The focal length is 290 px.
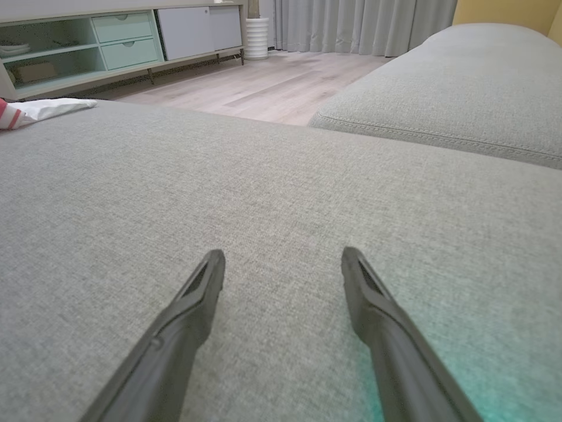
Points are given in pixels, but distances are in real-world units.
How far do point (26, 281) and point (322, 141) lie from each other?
208mm

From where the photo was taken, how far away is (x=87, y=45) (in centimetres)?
174.8

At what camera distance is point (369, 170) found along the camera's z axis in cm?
18.9

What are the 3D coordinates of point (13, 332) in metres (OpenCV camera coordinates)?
(-0.095, 0.043, 0.095)

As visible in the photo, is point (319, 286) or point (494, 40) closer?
point (319, 286)

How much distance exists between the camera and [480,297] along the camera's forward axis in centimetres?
10.2

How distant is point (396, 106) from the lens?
430 millimetres

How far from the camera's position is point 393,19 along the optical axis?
2968 millimetres

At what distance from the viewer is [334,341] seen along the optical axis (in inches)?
3.50

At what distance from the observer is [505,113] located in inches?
14.95

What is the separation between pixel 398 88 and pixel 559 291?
439mm

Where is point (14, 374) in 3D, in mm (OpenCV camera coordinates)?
(-85, 52, 83)

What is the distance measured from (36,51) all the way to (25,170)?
2062mm

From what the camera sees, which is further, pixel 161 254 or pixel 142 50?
pixel 142 50

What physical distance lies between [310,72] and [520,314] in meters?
2.69

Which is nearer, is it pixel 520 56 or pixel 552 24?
pixel 520 56

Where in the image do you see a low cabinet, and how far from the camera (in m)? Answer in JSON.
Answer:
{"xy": [96, 41], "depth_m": 1.758}

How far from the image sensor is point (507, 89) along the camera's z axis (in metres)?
0.43
